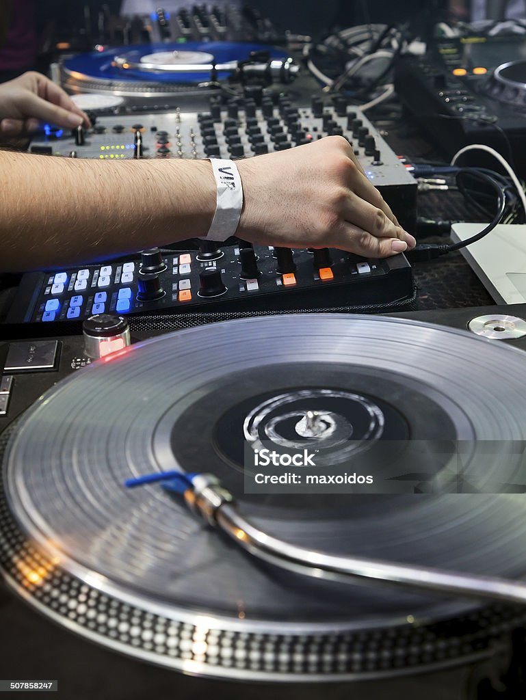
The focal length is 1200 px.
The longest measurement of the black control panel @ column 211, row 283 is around 12 inches.
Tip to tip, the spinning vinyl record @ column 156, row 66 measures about 11 inches.
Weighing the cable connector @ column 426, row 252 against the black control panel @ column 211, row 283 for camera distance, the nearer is the black control panel.
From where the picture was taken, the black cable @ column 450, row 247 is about 41 inches away.
